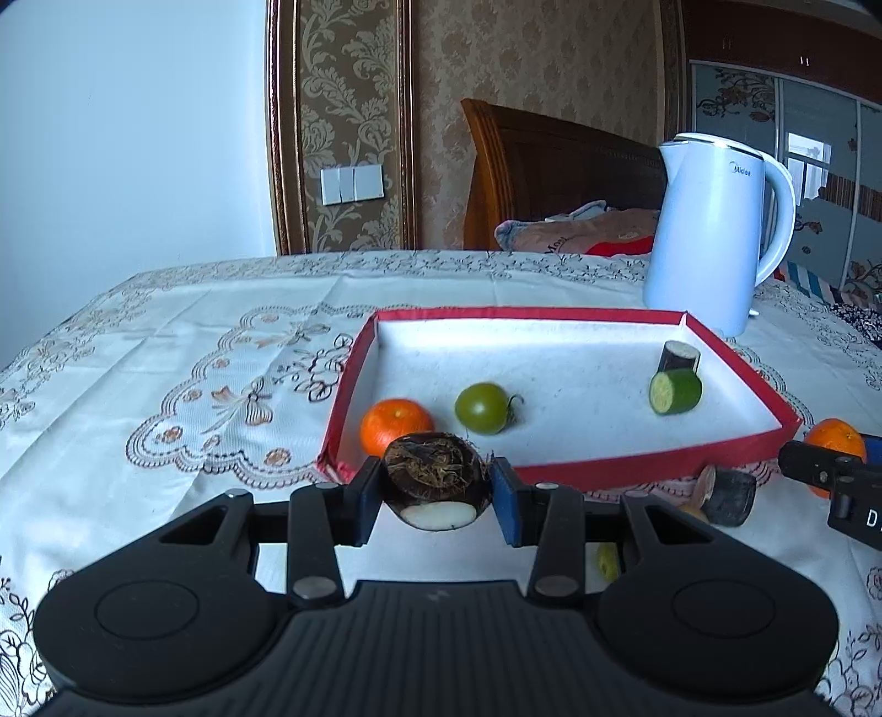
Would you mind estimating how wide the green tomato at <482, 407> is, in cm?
3.4 cm
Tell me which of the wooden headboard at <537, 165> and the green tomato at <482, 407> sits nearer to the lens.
the green tomato
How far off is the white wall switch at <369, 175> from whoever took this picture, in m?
0.990 m
